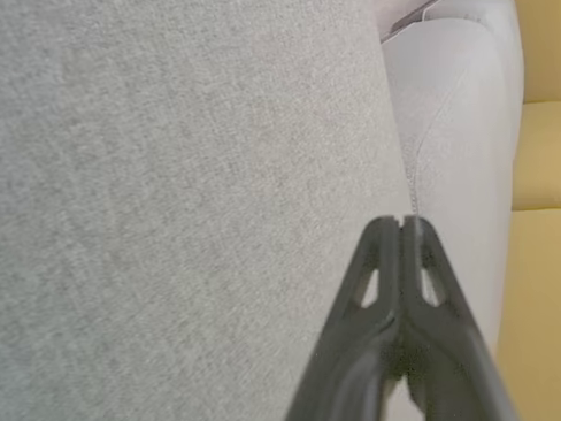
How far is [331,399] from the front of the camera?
0.067 metres

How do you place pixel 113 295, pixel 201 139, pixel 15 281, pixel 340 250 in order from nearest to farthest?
pixel 15 281 < pixel 113 295 < pixel 201 139 < pixel 340 250

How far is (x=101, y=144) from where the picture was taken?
0.538ft

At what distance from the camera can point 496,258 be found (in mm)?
989

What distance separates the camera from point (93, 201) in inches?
6.35

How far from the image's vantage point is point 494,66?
4.329 ft

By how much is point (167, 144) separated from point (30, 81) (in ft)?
0.152

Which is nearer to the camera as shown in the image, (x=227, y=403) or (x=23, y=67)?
(x=23, y=67)

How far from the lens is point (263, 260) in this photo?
0.227 metres

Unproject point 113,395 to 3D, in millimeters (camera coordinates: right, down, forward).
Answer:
(-44, 50, 163)

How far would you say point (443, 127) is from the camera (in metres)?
0.742

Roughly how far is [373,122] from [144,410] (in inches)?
9.62

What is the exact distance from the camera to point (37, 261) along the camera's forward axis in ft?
0.481

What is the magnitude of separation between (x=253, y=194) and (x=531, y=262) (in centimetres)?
130.7

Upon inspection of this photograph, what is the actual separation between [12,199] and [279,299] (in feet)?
0.388

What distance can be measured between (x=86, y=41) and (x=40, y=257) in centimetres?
5.9

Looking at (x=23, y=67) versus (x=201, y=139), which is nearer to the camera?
(x=23, y=67)

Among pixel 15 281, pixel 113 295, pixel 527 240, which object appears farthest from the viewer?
pixel 527 240

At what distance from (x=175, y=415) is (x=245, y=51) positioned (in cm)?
13.5

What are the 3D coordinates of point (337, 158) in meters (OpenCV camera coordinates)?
(0.031, -0.028, 0.300)

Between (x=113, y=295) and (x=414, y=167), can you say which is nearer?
(x=113, y=295)

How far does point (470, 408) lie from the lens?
6.1cm

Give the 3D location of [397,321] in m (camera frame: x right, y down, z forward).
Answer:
(0.016, 0.016, 0.077)
